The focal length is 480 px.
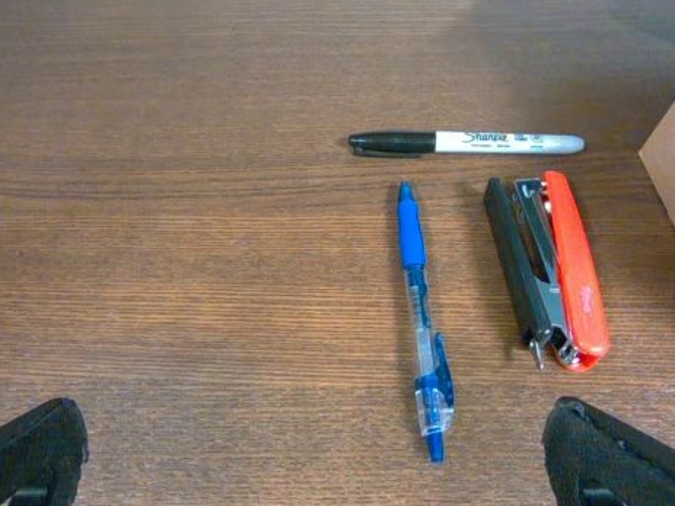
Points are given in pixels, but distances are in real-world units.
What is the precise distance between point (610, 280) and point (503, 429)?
9.7cm

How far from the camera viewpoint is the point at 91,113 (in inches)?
12.34

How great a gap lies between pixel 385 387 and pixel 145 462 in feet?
0.347

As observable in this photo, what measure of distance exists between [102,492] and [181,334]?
0.071 meters

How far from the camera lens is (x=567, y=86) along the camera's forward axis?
1.053 feet

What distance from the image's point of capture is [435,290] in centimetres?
23.5

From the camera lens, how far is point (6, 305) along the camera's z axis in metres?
0.232

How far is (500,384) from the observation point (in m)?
0.209

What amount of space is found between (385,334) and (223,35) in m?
0.272

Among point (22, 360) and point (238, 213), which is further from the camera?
point (238, 213)

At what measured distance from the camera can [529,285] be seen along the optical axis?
21.7cm

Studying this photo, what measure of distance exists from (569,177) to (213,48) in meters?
0.263

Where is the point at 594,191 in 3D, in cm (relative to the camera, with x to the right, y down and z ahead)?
(14.4, -3.4, 26.9)

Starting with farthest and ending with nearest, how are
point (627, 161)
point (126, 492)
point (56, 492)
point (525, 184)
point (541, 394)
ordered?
1. point (627, 161)
2. point (525, 184)
3. point (541, 394)
4. point (126, 492)
5. point (56, 492)

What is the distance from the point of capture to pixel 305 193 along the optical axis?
0.272m

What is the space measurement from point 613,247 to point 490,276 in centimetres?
6.8

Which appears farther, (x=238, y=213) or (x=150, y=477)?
(x=238, y=213)

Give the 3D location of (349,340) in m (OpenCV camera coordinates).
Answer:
(0.005, 0.041, 0.221)

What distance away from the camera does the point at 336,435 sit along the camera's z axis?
7.79 inches

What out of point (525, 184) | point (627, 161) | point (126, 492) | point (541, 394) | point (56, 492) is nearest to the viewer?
point (56, 492)

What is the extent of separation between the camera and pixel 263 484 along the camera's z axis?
0.614 ft

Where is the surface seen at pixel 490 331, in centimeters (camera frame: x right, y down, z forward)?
(7.1, 3.7, 22.3)
